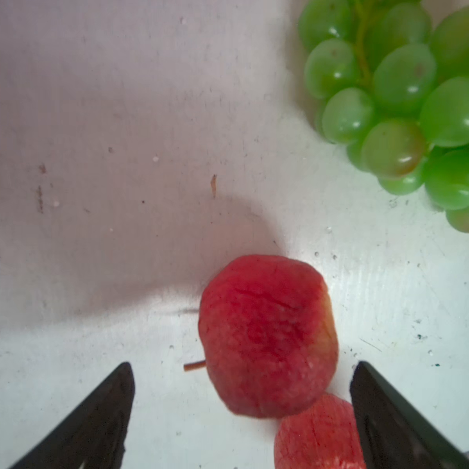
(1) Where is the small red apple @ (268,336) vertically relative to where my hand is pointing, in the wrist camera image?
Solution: Up: 2.1 cm
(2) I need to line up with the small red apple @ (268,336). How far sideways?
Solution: Right: 1.0 cm
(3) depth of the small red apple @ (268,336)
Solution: 8.5 cm
